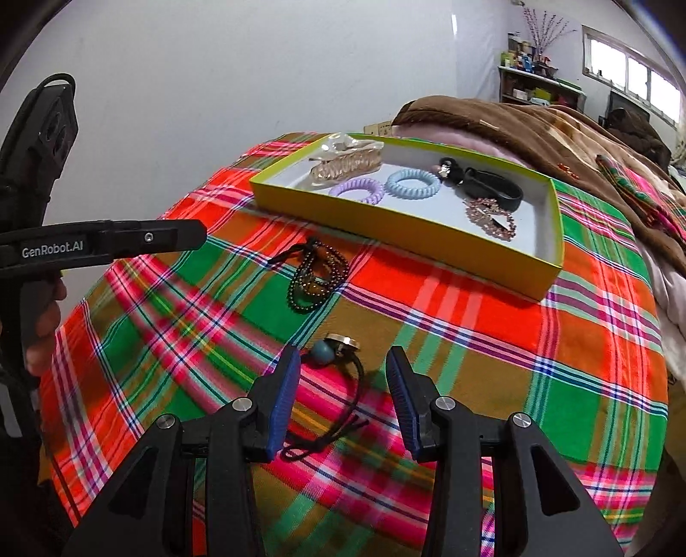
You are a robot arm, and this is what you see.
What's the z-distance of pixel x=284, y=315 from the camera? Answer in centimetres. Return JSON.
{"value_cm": 16.6}
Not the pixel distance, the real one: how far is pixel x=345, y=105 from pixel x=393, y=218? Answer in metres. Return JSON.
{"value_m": 1.094}
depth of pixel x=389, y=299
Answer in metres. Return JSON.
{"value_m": 0.162}
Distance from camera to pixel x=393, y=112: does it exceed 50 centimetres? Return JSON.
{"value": true}
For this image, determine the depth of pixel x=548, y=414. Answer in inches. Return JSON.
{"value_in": 3.8}
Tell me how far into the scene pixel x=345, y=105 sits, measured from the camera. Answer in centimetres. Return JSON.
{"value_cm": 96.3}
